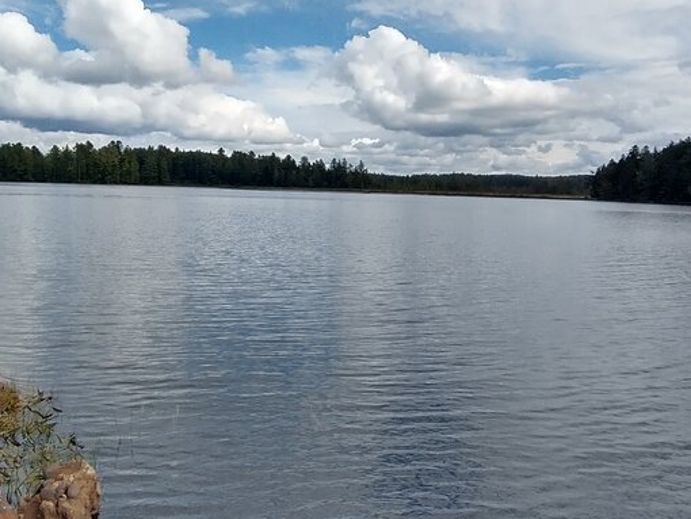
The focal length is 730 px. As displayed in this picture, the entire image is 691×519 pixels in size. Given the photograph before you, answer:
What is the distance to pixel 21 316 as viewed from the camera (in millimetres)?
22825

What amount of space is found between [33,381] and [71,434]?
383cm

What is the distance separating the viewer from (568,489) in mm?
11347

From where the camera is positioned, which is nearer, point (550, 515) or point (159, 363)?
point (550, 515)

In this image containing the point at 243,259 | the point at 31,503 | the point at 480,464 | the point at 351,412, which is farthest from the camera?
the point at 243,259

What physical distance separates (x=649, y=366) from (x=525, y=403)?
5.41 meters

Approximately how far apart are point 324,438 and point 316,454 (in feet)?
2.60

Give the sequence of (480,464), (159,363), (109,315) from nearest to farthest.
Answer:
(480,464)
(159,363)
(109,315)

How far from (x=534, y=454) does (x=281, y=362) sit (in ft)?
23.2

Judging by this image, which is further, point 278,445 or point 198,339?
point 198,339

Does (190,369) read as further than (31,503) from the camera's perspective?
Yes

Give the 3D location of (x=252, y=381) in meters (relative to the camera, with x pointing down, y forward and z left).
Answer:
(2.72, 16.11, 2.07)

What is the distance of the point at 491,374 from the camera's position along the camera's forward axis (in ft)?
57.7

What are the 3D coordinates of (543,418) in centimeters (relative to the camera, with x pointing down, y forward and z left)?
(311, 1464, -385)

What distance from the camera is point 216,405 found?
14248 mm

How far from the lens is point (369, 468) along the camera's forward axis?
38.1 feet

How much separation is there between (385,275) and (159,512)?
83.1 feet

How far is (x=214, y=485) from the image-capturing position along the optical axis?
10599mm

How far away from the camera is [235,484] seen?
10.7m

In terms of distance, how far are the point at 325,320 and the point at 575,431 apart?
35.0 ft

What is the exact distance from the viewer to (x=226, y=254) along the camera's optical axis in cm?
4195

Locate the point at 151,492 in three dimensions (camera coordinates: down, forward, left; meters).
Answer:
(3.36, 10.26, 2.80)

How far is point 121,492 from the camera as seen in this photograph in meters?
10.2
